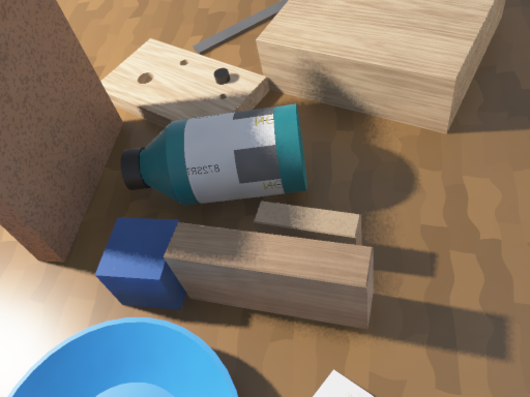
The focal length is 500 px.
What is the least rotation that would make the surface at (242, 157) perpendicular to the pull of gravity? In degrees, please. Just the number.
46
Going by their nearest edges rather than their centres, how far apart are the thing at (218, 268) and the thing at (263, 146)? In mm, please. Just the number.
39
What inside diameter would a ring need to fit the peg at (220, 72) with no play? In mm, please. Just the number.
13
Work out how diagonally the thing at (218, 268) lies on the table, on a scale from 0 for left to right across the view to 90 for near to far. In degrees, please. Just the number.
15
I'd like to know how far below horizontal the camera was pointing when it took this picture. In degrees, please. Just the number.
52
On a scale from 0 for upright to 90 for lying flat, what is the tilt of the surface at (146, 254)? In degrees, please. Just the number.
90
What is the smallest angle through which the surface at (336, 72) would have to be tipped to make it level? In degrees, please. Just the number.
90
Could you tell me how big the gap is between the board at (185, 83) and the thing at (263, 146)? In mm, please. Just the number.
10
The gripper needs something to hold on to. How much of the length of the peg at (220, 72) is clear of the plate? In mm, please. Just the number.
8
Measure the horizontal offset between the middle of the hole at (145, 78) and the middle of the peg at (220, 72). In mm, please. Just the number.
74
